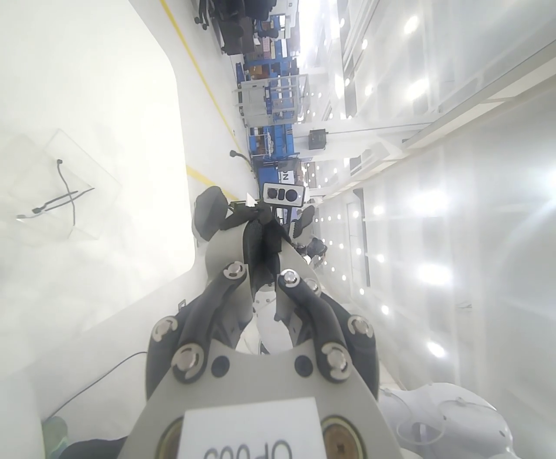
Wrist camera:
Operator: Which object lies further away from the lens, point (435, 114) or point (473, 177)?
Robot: point (435, 114)
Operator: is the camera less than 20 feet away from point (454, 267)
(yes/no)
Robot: Yes
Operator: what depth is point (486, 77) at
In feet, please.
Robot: 10.7
